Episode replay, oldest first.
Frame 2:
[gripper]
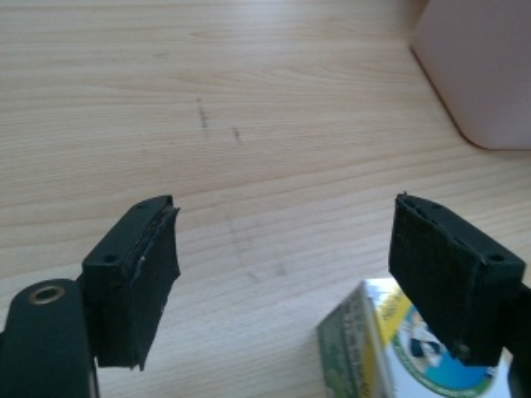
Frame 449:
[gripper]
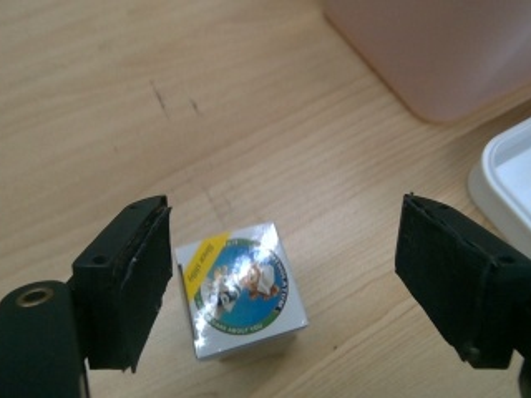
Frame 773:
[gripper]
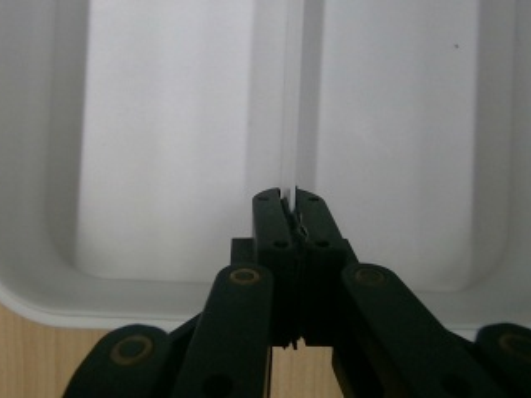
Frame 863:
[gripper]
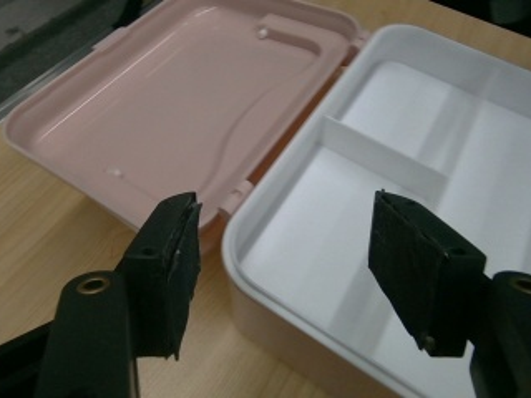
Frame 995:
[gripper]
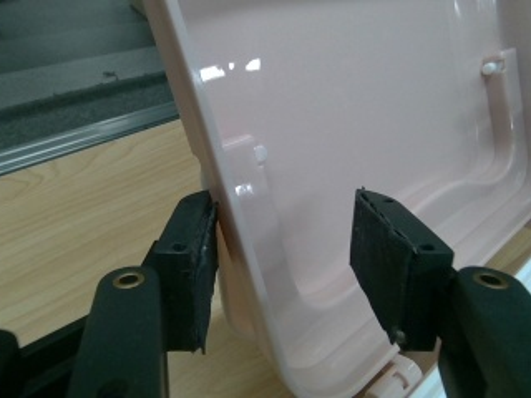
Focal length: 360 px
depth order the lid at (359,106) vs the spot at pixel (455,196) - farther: The spot at pixel (455,196).
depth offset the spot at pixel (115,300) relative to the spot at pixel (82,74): -1.288 metres.
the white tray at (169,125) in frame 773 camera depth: 0.198 metres.
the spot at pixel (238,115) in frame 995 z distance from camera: 0.134 metres.
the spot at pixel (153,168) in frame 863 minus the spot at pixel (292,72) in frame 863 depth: -0.045 metres.
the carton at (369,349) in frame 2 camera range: 0.132 metres.
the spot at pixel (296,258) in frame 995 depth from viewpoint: 0.161 metres.
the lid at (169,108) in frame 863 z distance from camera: 0.253 metres.
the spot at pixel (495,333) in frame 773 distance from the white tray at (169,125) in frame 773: 0.176 metres.
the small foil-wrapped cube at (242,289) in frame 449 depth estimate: 0.143 metres.
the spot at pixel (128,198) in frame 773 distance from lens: 0.196 metres.
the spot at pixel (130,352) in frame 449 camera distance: 0.070 metres.
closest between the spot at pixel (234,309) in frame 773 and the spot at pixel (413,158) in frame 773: The spot at pixel (234,309) in frame 773.
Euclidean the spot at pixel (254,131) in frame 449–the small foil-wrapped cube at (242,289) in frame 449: 0.136 metres.
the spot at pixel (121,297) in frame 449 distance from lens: 0.068 metres.
